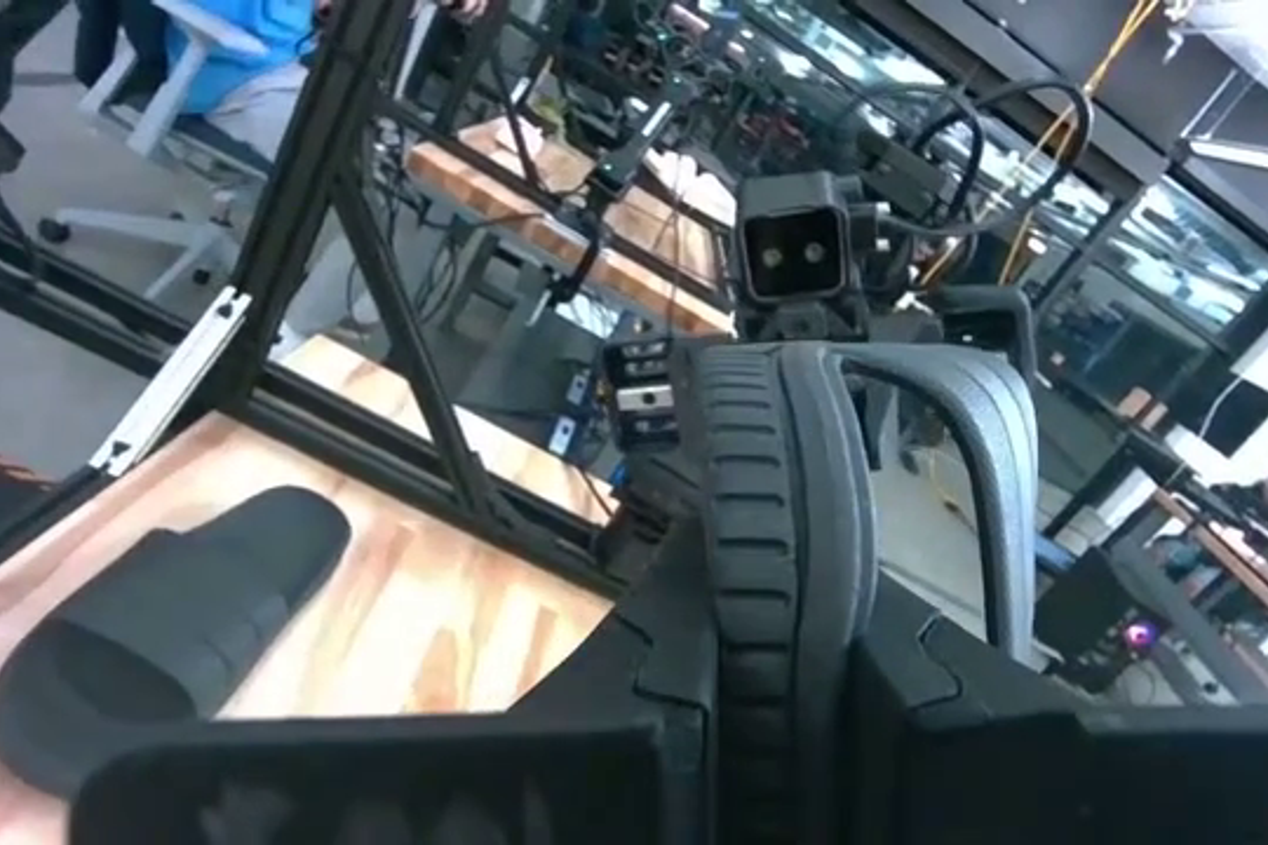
The width across the matte black rubber slide @ <132, 660> works out to 10 centimeters.
Physically, the matte black rubber slide @ <132, 660> is about 23 centimeters in length.
